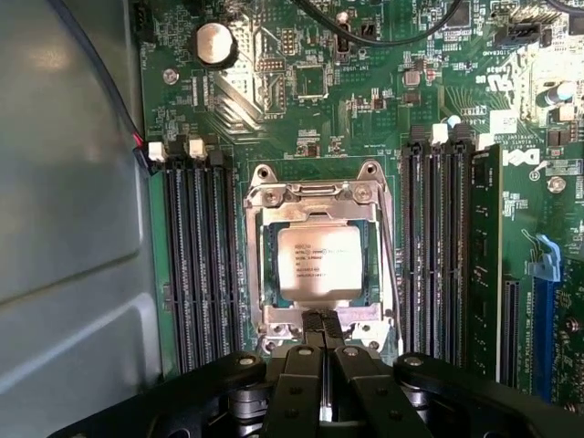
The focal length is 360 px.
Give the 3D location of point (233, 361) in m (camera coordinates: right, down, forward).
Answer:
(-0.017, 0.040, 0.104)

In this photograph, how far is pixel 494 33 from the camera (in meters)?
0.175

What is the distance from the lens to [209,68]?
185 mm

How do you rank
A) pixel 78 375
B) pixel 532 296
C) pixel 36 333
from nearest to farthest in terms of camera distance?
pixel 36 333
pixel 78 375
pixel 532 296

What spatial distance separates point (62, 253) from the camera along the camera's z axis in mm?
130

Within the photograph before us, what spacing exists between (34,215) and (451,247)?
0.179m

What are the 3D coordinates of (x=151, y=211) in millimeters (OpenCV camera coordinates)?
(-75, -6, 192)

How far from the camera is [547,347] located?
179 mm

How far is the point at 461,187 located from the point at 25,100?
0.183 m

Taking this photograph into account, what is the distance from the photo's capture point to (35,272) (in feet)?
0.383

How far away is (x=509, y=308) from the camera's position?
7.01 inches

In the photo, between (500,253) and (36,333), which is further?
(500,253)

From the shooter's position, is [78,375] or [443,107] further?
[443,107]

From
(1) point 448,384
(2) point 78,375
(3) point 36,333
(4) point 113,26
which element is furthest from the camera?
(4) point 113,26

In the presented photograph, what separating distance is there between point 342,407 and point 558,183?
161 mm

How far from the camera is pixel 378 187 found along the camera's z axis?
0.594ft

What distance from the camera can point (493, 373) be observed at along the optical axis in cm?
16.1

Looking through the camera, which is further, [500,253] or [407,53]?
[407,53]

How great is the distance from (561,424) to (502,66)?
0.166 meters

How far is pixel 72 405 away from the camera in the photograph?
134 millimetres

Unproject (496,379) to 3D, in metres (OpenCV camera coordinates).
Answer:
(0.092, 0.070, 0.159)

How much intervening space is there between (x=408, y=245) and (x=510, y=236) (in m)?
0.053

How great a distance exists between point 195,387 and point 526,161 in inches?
7.23
